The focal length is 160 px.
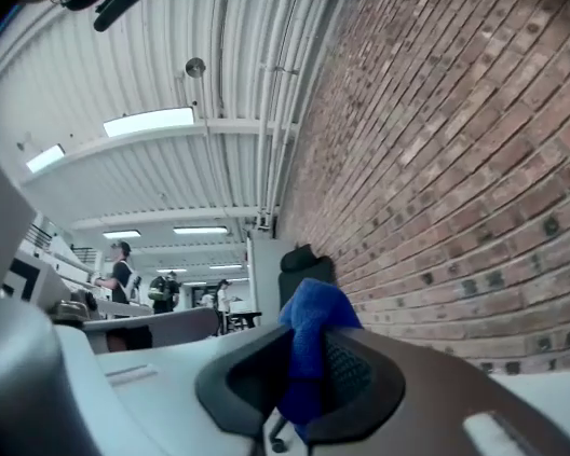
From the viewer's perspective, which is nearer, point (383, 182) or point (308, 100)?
point (383, 182)

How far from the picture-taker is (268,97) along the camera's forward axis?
4.644ft

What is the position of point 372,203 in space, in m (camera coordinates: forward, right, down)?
(0.658, 0.386, -0.117)

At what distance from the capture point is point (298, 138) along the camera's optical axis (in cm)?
183.0

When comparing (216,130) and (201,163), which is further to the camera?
(201,163)

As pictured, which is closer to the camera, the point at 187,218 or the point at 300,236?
the point at 300,236

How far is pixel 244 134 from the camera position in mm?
2139

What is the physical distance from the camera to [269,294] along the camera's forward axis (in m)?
1.600

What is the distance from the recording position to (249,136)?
2177mm

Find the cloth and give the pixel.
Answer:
[310,305]

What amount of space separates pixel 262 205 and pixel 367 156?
2.454m

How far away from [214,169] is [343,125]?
232.2cm

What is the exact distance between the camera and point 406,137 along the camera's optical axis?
449mm

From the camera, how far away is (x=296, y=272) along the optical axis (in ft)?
4.025

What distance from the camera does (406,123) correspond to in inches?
17.22

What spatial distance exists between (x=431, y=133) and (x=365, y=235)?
504 mm

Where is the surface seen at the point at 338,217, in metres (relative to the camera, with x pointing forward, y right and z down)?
(0.981, 0.332, -0.071)

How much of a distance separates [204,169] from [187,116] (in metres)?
1.177
